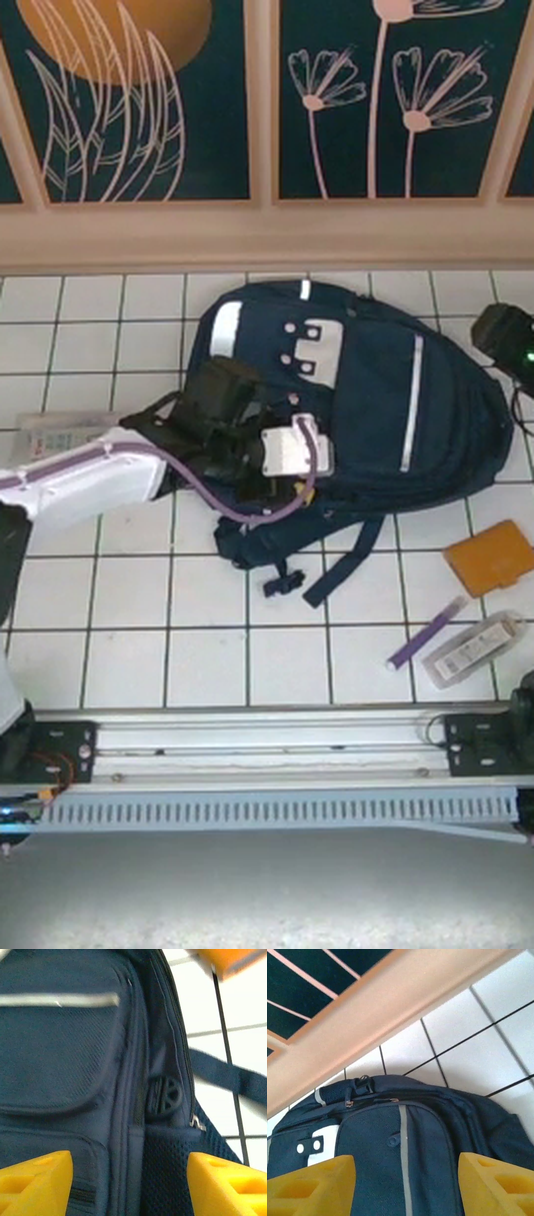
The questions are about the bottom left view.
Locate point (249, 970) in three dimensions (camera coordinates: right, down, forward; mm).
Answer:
(118, -115, 228)

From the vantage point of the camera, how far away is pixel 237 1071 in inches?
7.65

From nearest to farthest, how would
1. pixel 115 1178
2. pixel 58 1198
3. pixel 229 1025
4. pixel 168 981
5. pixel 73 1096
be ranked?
pixel 58 1198 → pixel 115 1178 → pixel 73 1096 → pixel 168 981 → pixel 229 1025

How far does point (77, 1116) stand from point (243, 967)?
218 millimetres

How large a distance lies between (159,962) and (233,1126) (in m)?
0.153

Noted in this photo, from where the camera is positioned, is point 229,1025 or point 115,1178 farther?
point 229,1025

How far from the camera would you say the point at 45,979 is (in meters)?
0.210

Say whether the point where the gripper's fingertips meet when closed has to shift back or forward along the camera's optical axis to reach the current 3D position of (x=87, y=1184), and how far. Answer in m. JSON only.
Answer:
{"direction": "forward", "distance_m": 0.037}

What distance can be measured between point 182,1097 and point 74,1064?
0.274 feet

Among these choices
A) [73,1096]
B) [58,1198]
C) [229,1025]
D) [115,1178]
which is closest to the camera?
[58,1198]

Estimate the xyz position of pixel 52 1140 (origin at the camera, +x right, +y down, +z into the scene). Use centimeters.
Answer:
(-5.6, 4.0, 14.9)

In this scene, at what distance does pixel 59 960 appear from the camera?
0.714 ft

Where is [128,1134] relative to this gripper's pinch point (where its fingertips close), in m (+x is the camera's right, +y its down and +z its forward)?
(-0.001, -0.001, 0.049)

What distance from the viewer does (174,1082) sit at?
153mm

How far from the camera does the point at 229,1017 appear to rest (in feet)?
0.712

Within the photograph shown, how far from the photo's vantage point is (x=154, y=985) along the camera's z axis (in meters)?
0.188

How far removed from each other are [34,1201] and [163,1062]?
0.129 metres

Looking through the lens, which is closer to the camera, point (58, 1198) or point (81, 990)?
point (58, 1198)

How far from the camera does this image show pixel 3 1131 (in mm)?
163

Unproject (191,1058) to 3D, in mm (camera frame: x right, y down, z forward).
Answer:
(54, -22, 207)

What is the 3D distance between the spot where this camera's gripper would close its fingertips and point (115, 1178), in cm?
4.5

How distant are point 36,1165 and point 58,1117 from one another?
0.080 metres

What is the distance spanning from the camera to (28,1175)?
70mm

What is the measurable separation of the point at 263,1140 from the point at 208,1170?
126mm

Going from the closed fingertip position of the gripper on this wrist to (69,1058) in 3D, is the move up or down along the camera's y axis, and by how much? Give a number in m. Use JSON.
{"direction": "up", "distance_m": 0.054}

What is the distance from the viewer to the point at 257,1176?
72 mm
